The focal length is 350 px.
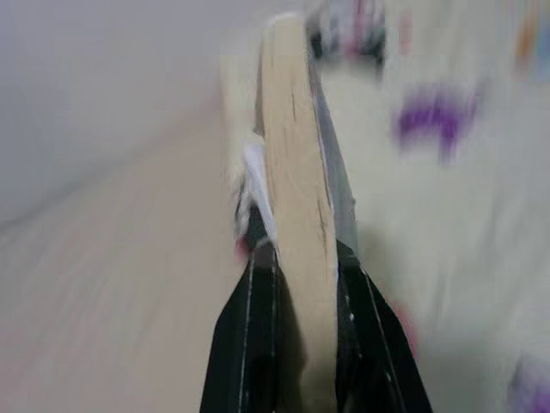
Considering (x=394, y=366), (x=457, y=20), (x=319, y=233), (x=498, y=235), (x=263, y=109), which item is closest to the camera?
(x=394, y=366)

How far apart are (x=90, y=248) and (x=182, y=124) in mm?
362

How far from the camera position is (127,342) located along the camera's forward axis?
1.803ft

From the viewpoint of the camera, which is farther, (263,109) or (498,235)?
(498,235)

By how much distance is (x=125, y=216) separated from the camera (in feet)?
2.629

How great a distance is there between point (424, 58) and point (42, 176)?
0.919 m

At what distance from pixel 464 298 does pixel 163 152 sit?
76.9cm

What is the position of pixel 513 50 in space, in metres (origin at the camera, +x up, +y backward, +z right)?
(0.197, -0.445, 0.302)

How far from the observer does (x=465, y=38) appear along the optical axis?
502 mm

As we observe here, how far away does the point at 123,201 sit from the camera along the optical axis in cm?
83.7

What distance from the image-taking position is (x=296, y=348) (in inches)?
2.86

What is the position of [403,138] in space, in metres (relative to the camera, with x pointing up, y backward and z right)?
(0.085, -0.447, 0.162)

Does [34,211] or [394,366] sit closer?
[394,366]

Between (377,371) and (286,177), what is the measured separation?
54 mm

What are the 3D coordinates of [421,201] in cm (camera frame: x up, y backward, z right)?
(0.3, -37.5, 15.5)

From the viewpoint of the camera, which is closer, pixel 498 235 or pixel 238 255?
pixel 498 235

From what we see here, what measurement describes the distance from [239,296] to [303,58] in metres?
0.085

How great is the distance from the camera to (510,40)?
0.457m

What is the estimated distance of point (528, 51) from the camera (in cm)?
43.3

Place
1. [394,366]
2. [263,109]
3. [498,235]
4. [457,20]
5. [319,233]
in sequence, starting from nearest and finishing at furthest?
[394,366] → [319,233] → [263,109] → [498,235] → [457,20]

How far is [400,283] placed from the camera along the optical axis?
0.326 meters

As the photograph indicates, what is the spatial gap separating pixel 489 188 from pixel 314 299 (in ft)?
1.125

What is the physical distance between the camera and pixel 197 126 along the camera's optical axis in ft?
2.851
